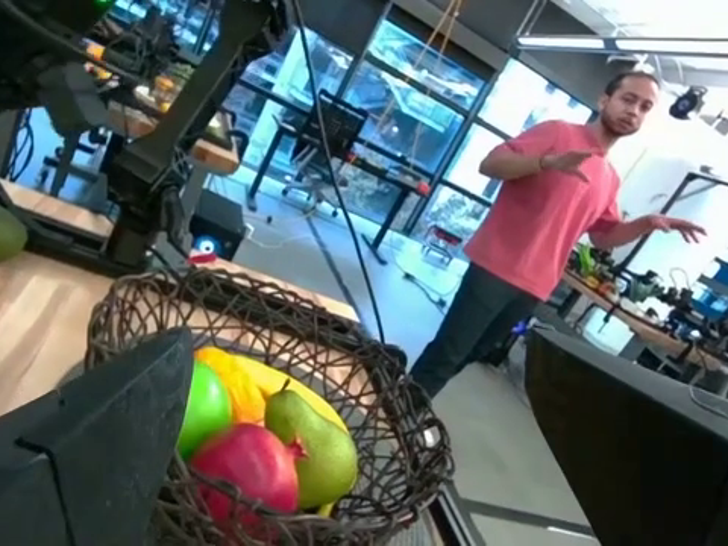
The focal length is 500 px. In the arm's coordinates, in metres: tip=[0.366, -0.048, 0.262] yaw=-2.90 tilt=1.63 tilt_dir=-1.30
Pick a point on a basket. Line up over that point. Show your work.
Basket: at (279, 425)
Spot straight below the gripper: below the image
Gap right in the image: about 0.042 m
Gap up in the image: about 0.235 m
Image right, in the arm's axes = (cos(yaw), sin(yaw)) = (cos(-2.90), sin(-2.90)) = (-0.971, -0.239)
Image up, in the arm's axes = (-sin(yaw), cos(yaw)) = (0.239, -0.971)
Move = gap right * image right + gap up * image up = 0.042 * (-0.971, -0.239) + 0.235 * (0.239, -0.971) = (0.015, -0.238) m
Target = tip + move = (0.366, -0.048) + (0.015, -0.238) = (0.381, -0.286) m
Distance to move = sqrt(0.015^2 + (-0.238)^2) = 0.238 m
Already lined up (within 0.02 m)? 0.238 >= 0.02, so no
